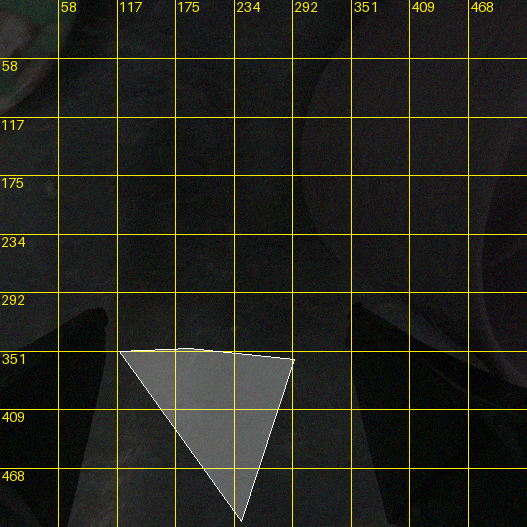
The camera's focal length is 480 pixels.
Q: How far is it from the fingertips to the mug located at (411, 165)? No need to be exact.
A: It's 8 centimeters.
